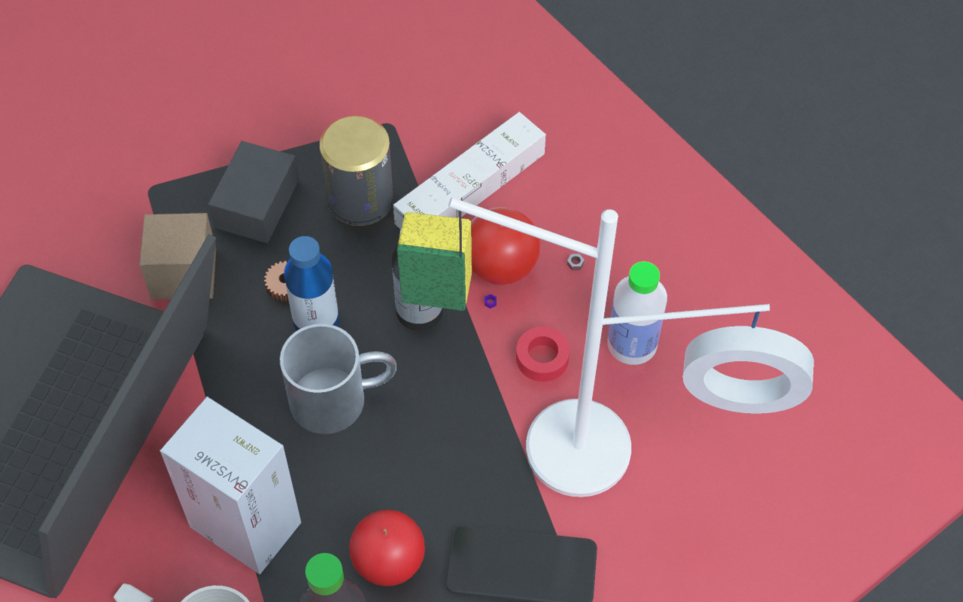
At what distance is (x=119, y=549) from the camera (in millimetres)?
1523

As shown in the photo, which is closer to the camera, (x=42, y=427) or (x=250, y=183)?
(x=42, y=427)

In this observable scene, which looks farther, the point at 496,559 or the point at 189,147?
the point at 189,147

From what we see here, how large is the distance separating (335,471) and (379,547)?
13.6 centimetres

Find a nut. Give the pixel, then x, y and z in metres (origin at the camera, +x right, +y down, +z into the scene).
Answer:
(575,266), at (0.103, -0.038, 1.687)

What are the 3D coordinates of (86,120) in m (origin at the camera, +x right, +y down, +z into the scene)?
(-0.457, -0.208, 1.797)

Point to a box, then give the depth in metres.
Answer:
(171,250), 1.620 metres

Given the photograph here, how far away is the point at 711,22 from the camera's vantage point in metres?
3.070

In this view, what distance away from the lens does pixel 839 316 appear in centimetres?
166.6

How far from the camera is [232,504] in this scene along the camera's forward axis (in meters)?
1.377

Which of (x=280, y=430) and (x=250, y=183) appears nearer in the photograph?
(x=280, y=430)

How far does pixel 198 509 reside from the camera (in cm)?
146.1

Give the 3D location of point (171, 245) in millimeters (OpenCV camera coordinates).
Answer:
(-324, -58, 1623)

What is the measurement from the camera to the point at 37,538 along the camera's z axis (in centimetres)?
151.6

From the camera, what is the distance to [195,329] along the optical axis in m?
1.589

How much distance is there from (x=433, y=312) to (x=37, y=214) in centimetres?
46.7

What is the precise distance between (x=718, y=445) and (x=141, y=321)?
2.028ft

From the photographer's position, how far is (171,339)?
4.855 ft

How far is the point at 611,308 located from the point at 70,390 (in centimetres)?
57.3
